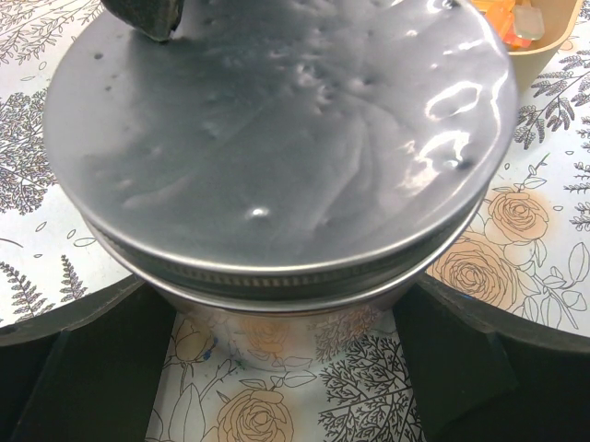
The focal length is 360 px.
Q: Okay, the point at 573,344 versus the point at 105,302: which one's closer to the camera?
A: The point at 573,344
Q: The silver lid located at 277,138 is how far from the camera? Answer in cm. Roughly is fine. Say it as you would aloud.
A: Six centimetres
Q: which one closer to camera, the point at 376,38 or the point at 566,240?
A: The point at 376,38
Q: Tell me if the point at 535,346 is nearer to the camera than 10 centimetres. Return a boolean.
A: True
